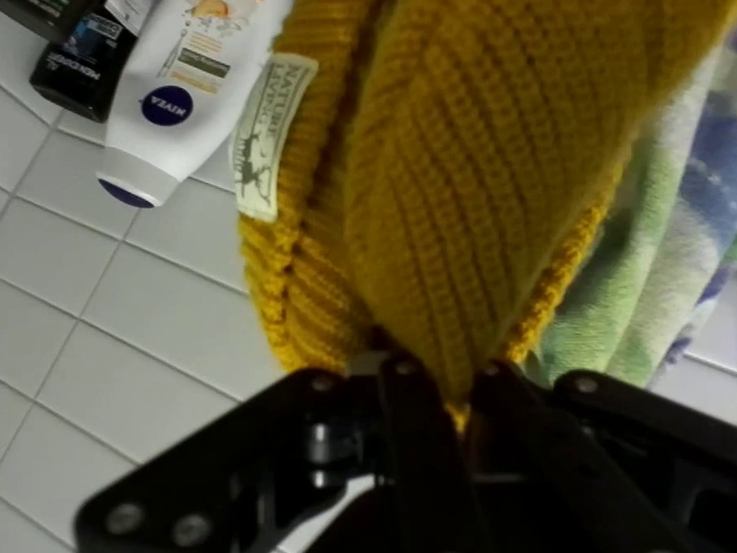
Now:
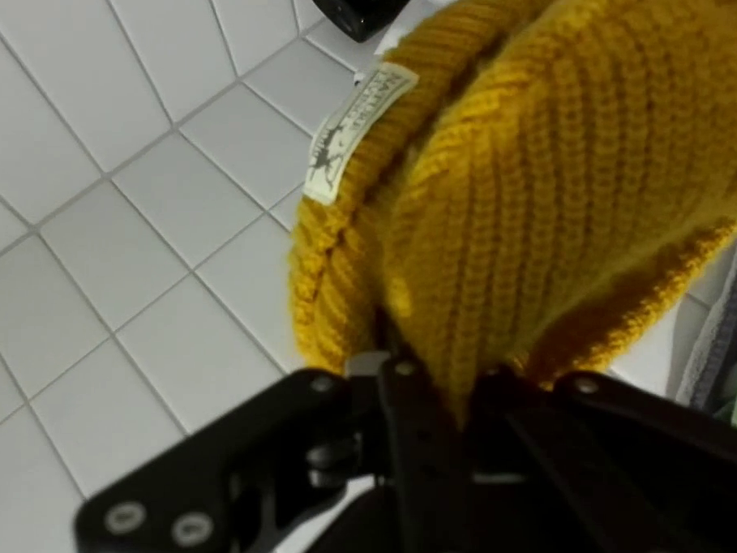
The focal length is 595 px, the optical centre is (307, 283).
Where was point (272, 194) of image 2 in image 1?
[76, 299]
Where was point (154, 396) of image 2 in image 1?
[39, 531]
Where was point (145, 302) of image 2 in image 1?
[1, 446]
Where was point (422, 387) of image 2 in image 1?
on the gripper
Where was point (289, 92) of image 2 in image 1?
[59, 190]
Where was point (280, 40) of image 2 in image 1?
[32, 140]
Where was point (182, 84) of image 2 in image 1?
out of view
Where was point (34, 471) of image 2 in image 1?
out of view
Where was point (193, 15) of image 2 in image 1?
out of view
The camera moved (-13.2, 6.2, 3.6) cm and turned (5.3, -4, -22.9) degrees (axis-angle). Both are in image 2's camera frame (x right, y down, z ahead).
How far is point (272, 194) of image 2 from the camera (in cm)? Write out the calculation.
Same point in image 1: (76, 299)
Lens distortion: small
With the camera's turn undone = (76, 299) rotated by (-5.3, 4, 22.9) degrees = (123, 271)
Parallax in x = 123 − 272 = -149 px
Pixels from centre = 123 − 307 = -184 px
Depth = (focal length × move right − pixels from centre × move ahead) ÷ parallax = (595 × (-13.2) − (-184) × 3.6) ÷ (-149) = (-7854 − (-662.4)) ÷ (-149) = -7191.6 ÷ (-149) = 48.3 cm
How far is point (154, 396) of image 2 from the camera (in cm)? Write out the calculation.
Same point in image 1: (39, 531)
Lens distortion: small
With the camera's turn undone = (39, 531) rotated by (-5.3, 4, 22.9) degrees = (-7, 469)
Parallax in x = -7 − 154 = -161 px
Pixels from centre = -7 − 307 = -314 px
Depth = (focal length × move right − pixels from centre × move ahead) ÷ parallax = (595 × (-13.2) − (-314) × 3.6) ÷ (-161) = (-7854 − (-1130.4)) ÷ (-161) = -6723.6 ÷ (-161) = 41.8 cm
